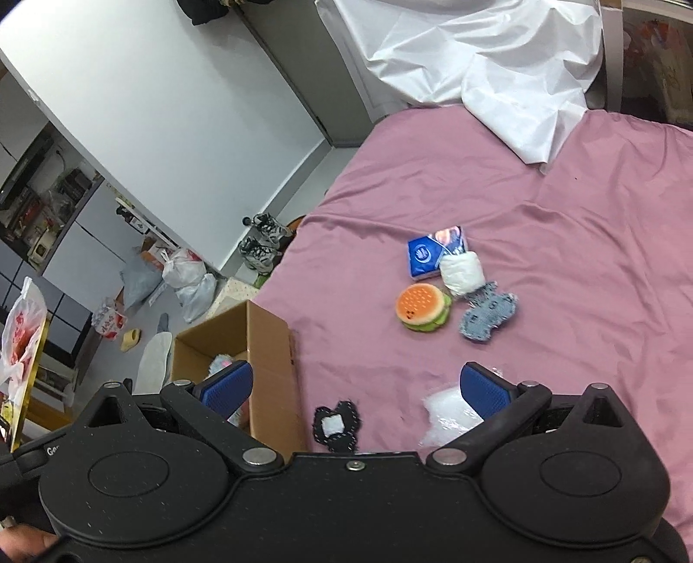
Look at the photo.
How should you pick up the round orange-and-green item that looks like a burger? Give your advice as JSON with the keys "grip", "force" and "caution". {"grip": "close the fingers around its opposite sides", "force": "gentle", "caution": "avoid knocking the items lying next to it"}
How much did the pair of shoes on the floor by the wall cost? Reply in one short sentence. I can't tell the shoes' price from what I see.
Guess how far the burger plush seen at x=422, y=310 is from the lens. In inches, please. Return JSON. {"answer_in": 12.9}
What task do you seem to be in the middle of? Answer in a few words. Probably sorting small items into a box
What's the camera depth reading for the surface at x=556, y=232? In inches, please. Return JSON. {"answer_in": 12.5}
If I'm looking through this camera, how far away is the black patch toy seen at x=338, y=425? In inches, please. Return JSON. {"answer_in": 12.6}
